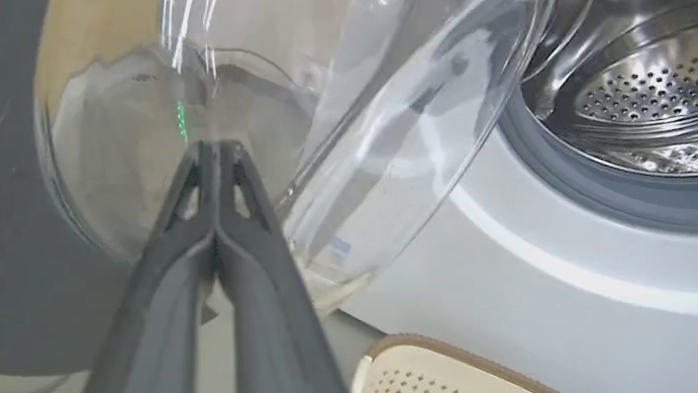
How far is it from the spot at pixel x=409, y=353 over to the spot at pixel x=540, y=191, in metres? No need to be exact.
From the spot at pixel x=409, y=353 to the spot at pixel x=540, y=191 it is 0.22 metres.
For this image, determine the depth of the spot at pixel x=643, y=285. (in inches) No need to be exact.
In this image, the depth of the spot at pixel x=643, y=285 is roughly 23 inches.
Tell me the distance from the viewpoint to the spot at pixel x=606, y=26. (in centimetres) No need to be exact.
The spot at pixel x=606, y=26 lies at roughly 72 centimetres from the camera.
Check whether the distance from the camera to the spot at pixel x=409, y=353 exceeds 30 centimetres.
yes
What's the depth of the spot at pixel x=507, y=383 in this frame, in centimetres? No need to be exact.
From where the picture was taken, the spot at pixel x=507, y=383 is about 58 centimetres away.
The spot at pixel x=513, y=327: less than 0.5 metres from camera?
no
